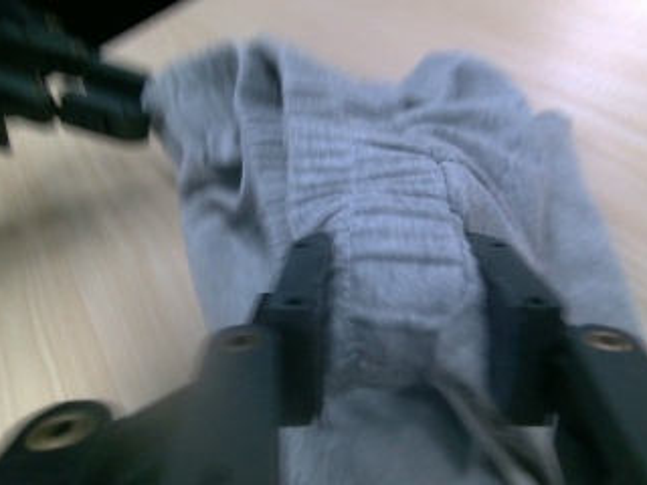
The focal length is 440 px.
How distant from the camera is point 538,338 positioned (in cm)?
7.2

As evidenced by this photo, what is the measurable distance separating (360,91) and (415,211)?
102mm

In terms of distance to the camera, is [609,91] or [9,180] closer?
[609,91]

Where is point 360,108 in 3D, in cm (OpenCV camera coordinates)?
(1.7, -6.0, 19.5)

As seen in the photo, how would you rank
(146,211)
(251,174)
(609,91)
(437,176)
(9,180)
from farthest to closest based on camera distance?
(9,180), (146,211), (609,91), (251,174), (437,176)

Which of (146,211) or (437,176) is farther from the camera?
(146,211)

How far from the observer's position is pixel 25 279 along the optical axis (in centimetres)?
26.8

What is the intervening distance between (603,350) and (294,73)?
174 millimetres

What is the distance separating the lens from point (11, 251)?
289mm

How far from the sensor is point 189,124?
0.224 meters

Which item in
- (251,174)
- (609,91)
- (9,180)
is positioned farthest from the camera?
(9,180)

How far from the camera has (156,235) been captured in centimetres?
25.6

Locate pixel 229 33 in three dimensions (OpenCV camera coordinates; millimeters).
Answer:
(-81, -182, 388)

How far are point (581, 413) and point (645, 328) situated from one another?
4.71 inches

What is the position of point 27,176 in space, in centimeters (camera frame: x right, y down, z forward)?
(-21.8, -4.9, 34.0)

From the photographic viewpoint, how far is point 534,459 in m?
0.099

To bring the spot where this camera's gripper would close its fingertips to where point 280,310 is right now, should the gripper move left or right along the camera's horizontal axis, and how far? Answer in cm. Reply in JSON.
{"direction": "left", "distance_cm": 2.5}

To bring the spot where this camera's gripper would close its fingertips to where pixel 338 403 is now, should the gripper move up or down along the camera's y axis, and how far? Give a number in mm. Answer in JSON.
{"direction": "down", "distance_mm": 46}

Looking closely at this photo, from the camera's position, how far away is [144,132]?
0.237 m

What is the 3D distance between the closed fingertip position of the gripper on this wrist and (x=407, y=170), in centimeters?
5.1

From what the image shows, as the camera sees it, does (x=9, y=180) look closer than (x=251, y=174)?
No

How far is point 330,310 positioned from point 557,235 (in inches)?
4.48

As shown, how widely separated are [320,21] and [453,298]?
1.063 feet

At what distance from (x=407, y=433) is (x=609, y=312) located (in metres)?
0.077

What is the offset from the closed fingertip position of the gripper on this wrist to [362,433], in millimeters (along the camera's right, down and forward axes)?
(-5, 53, 24)

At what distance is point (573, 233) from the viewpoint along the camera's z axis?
16.2 cm

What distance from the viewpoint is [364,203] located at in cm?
13.1
